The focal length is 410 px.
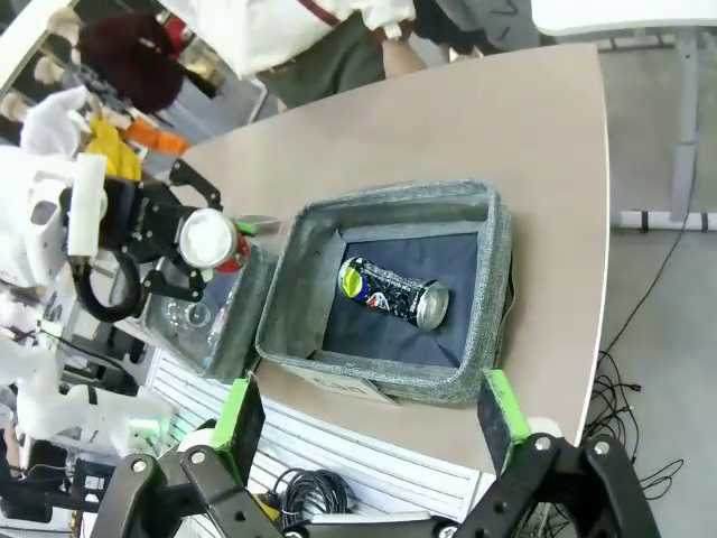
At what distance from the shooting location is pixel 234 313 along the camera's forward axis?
55.6 centimetres

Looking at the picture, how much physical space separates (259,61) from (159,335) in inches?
22.81

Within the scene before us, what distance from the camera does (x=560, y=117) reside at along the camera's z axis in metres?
0.458

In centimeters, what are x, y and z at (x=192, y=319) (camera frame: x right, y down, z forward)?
(-31.4, 8.1, 72.1)

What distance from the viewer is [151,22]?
1.667 m

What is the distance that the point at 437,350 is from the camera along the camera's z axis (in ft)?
1.451

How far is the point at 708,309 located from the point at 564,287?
104.7 cm

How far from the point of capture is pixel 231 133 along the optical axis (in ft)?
3.324

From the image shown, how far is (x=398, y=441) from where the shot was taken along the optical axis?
16.91 inches

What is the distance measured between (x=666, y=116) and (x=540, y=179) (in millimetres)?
1296

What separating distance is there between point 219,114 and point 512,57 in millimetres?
1950

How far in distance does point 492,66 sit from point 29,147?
2.421m

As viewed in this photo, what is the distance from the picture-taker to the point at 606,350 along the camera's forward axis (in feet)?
3.647

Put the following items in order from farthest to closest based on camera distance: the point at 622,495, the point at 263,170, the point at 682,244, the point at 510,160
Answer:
the point at 682,244
the point at 263,170
the point at 510,160
the point at 622,495

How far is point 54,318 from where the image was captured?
2.046 m

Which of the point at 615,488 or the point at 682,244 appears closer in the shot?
the point at 615,488

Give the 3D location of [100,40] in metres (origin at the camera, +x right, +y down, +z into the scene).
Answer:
(-1.306, -1.191, 1.506)

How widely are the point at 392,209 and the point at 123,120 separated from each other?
8.083 feet

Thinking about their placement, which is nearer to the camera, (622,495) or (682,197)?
(622,495)

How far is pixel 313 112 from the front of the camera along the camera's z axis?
2.631 ft

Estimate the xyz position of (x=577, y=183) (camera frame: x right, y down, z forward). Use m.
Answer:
(0.253, -0.108, 0.417)

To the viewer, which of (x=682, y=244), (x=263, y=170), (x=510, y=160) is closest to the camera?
(x=510, y=160)
